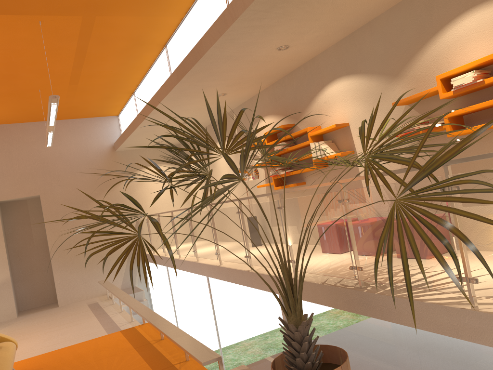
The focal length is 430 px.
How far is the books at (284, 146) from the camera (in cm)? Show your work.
Endpoints: (274, 149), (293, 144)
Physical size ≈ 30.0 cm
Apparent size = sqrt((293 - 274)^2 + (149 - 144)^2) = 20 px
Distance from the camera = focal length * physical size / apparent size = 430 * 30.0 / 20 = 645.0 cm
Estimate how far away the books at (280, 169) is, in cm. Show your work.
Endpoints: (271, 169), (292, 169)
Physical size ≈ 33.0 cm
Apparent size = 292 - 271 = 21 px
Distance from the camera = focal length * physical size / apparent size = 430 * 33.0 / 21 = 675.7 cm
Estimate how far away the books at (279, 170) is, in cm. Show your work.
Endpoints: (270, 173), (292, 169)
Physical size ≈ 35.0 cm
Apparent size = sqrt((292 - 270)^2 + (173 - 169)^2) = 22 px
Distance from the camera = focal length * physical size / apparent size = 430 * 35.0 / 22 = 684.1 cm
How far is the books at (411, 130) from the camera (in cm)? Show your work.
Endpoints: (402, 133), (420, 126)
Physical size ≈ 19.3 cm
Apparent size = sqrt((420 - 402)^2 + (133 - 126)^2) = 19 px
Distance from the camera = focal length * physical size / apparent size = 430 * 19.3 / 19 = 436.8 cm
